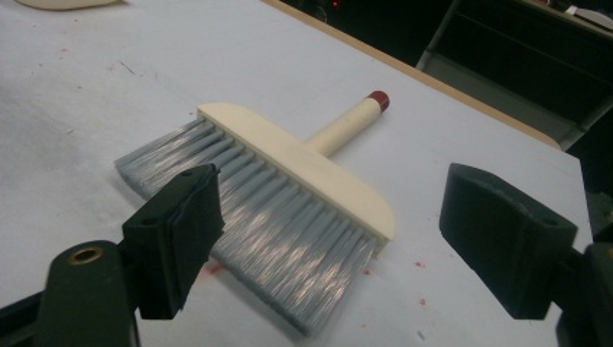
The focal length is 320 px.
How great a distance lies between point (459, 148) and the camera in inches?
12.86

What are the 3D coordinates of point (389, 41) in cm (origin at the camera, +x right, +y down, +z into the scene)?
(45.5, -71.8, 170.4)

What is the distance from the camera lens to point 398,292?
18.5 cm

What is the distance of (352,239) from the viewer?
0.612 ft

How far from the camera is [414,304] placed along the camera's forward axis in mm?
183

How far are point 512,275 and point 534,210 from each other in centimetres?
1.6

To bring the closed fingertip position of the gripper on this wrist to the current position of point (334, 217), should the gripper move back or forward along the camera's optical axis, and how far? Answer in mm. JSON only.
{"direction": "forward", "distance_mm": 82}

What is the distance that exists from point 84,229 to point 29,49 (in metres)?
0.194

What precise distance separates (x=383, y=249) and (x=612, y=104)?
160.3 cm

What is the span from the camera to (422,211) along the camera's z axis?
24.2 cm

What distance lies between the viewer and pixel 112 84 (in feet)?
0.826

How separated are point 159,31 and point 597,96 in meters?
1.666

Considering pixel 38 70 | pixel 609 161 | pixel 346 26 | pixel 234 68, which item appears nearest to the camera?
pixel 38 70

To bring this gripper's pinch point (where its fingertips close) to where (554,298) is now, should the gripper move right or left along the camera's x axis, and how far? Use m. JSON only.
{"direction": "right", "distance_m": 0.045}

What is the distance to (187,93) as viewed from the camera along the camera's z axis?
0.884ft

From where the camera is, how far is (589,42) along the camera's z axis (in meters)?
0.850

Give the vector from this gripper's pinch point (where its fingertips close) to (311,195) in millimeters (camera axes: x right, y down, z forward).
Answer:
(-5, 8, 87)

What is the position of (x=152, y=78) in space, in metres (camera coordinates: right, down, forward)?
(-0.133, -0.082, 0.272)

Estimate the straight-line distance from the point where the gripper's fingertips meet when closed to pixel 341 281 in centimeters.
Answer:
7.6

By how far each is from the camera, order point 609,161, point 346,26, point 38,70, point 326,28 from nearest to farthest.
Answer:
point 38,70, point 326,28, point 609,161, point 346,26

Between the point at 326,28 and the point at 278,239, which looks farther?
the point at 326,28

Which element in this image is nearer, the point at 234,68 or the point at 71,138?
the point at 71,138

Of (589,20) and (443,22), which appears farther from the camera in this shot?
(443,22)

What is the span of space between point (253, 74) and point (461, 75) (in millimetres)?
1498

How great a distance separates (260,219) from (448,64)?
1.626 m

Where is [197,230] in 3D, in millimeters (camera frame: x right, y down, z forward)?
(-28, 15, 82)

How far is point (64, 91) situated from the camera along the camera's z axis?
231mm
